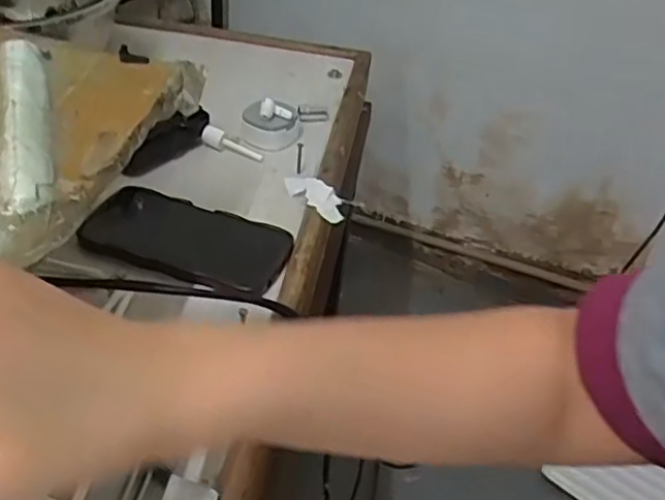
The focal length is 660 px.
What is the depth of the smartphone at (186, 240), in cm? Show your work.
Edge pixels: (92, 213), (283, 270)
Real size across the line of sight ≈ 16.5 cm
Apparent size = √((283 − 92)² + (270 − 213)²) = 199 px
Depth = focal length × real size ÷ apparent size = 660 × 16.5 ÷ 199 = 54.7 cm
